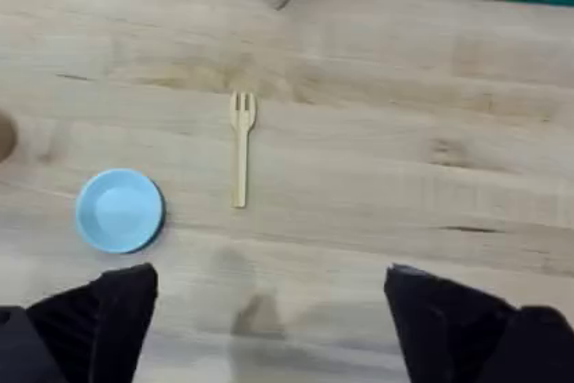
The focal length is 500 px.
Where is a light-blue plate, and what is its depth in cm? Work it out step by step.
Location: (120, 201)
Endpoints: (76, 211), (164, 211)
Apparent size = 164 - 76 = 88 px
Actual size ≈ 8.0 cm
Depth = focal length * actual size / apparent size = 500 * 8.0 / 88 = 45.5 cm
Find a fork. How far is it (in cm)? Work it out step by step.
Location: (242, 110)
Endpoints: (242, 92), (242, 207)
Apparent size = 207 - 92 = 115 px
Actual size ≈ 11.2 cm
Depth = focal length * actual size / apparent size = 500 * 11.2 / 115 = 48.7 cm
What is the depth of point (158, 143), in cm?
47.8
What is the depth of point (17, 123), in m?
0.48
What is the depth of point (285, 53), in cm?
49.0
